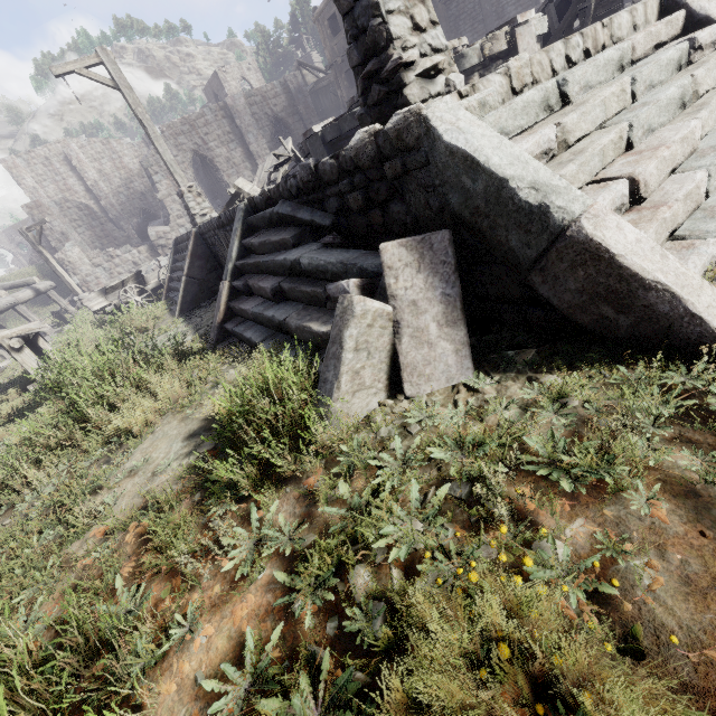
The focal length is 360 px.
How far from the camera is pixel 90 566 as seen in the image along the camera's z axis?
2.50 meters

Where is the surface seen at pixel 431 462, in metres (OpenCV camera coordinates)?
(0.42, 0.59, 2.03)

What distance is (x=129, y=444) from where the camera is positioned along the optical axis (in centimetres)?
371

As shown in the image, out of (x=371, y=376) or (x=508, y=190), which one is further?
(x=371, y=376)

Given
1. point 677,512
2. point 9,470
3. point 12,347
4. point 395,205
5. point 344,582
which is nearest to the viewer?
point 677,512

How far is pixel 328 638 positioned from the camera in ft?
4.92

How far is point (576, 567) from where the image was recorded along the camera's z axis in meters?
1.33

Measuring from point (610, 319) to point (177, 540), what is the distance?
9.69ft

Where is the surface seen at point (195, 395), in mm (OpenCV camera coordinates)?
(-1867, 430, 4105)

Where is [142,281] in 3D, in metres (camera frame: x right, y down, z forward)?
(-7.98, -2.84, 13.27)

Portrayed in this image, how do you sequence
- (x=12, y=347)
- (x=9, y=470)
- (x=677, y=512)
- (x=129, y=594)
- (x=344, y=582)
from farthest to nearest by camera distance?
(x=12, y=347) > (x=9, y=470) > (x=129, y=594) > (x=344, y=582) > (x=677, y=512)

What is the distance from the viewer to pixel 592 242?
1.97 m

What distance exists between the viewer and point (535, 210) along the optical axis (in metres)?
2.10

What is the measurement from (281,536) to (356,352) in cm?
121

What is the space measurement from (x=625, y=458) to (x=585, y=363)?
30.3 inches

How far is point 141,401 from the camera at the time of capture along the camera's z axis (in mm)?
4328

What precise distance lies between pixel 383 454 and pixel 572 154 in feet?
7.99

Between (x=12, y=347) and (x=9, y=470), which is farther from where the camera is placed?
(x=12, y=347)

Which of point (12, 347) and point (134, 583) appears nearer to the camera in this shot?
point (134, 583)

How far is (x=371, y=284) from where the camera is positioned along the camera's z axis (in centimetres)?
283

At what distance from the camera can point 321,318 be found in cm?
319

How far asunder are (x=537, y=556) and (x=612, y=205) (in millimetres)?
2186

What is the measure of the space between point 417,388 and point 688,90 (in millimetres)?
3489
